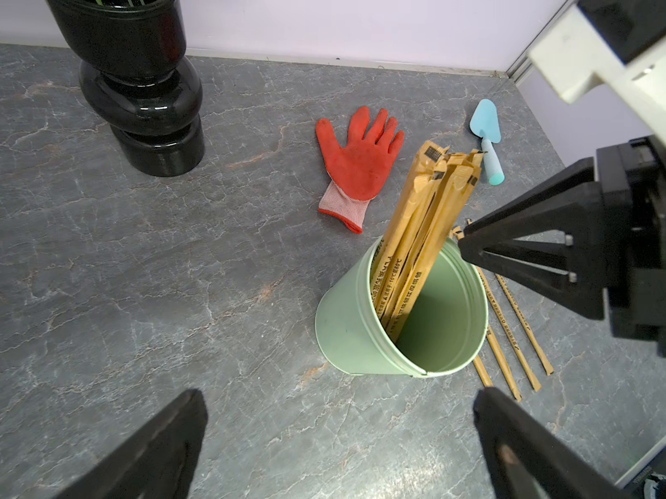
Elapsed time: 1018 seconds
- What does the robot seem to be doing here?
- Sorting wrapped sticks with a bucket
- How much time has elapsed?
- The elapsed time is 1018 seconds.
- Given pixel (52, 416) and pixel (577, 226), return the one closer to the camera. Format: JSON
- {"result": "pixel (577, 226)"}
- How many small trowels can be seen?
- There is one small trowel.
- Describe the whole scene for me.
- A pale green bucket holding several long yellow-brown wrapped sticks sits on a grey marbled surface, with more sticks lying beside it. A red glove and a light blue trowel lie behind it, and a glossy black vase-like object stands at the upper left. Black gripper fingers reach in from the right, and two blurry dark fingers show at the bottom edge.
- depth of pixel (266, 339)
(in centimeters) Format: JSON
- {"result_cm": 31.0}
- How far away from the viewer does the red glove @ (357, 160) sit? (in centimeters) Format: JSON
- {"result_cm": 42.9}
